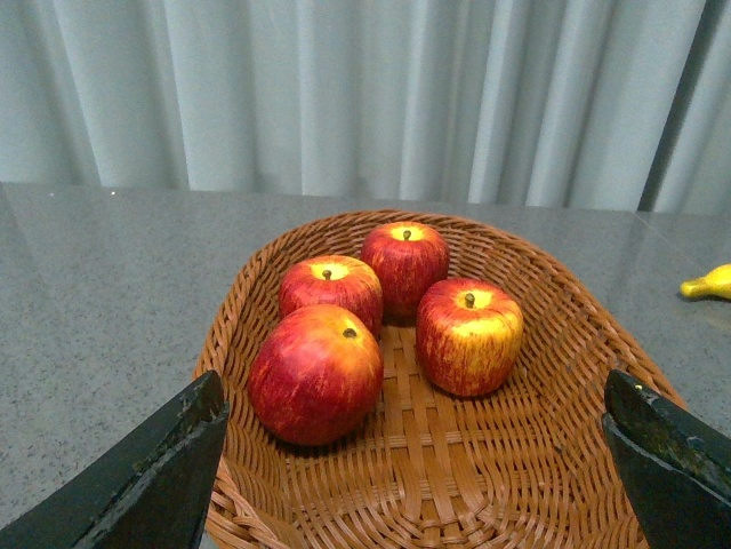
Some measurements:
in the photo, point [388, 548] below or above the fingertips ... below
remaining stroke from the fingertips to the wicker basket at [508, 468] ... 3.5 inches
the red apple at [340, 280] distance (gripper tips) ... 7.7 inches
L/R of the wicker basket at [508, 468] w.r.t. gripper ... right
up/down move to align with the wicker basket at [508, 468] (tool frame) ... down by 5.7 inches
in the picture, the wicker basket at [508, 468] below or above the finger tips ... below
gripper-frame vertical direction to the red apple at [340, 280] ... down
